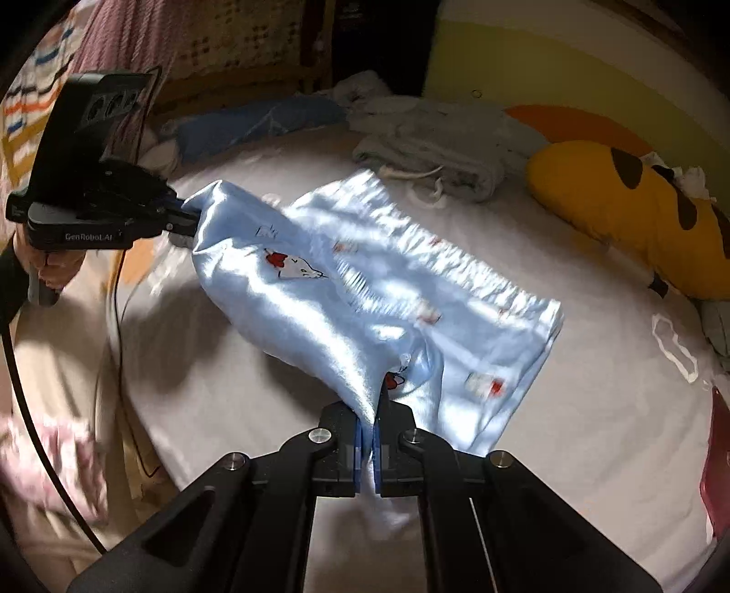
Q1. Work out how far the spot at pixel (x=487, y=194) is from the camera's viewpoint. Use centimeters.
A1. 43

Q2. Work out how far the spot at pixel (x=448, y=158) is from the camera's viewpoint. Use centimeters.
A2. 44

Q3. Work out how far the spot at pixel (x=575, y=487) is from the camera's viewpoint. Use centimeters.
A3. 13

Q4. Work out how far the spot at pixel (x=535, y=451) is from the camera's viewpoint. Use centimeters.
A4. 16

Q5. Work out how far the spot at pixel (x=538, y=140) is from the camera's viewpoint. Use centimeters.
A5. 62

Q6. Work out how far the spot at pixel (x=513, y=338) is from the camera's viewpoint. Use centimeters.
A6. 21

